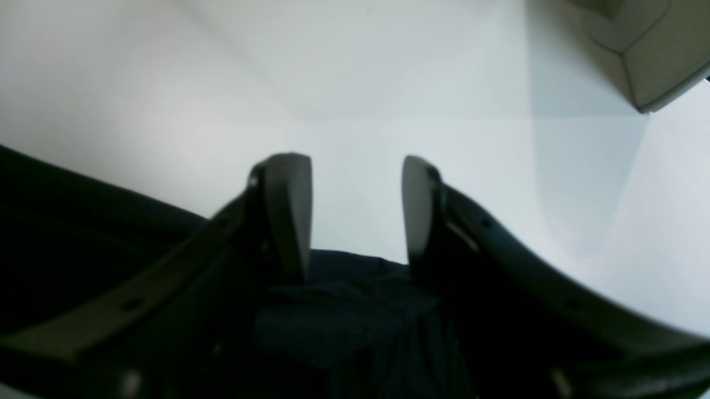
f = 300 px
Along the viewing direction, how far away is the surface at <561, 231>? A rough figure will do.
0.29 m
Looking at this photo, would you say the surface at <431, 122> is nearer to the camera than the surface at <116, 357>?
nope
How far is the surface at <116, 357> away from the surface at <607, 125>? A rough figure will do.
0.48 m
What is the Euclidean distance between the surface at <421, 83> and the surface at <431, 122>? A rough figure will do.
0.05 m
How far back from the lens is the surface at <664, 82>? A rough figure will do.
0.36 m
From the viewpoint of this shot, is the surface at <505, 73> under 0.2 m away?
nope
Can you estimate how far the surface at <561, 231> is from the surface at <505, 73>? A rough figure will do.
0.19 m
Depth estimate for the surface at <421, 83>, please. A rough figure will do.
0.32 m
